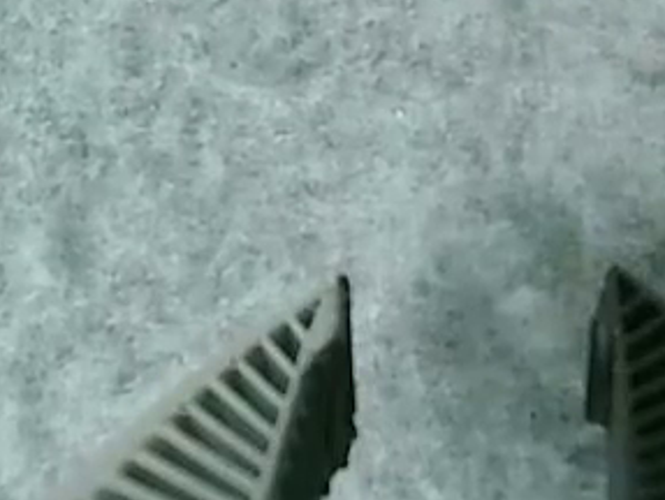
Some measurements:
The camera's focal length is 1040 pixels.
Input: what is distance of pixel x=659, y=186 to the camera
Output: 134mm.
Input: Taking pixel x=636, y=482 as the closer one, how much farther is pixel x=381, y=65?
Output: 56mm.
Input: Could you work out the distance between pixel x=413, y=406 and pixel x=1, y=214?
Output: 72mm.
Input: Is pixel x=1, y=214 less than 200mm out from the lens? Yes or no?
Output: Yes.
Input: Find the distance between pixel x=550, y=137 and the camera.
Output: 140mm.
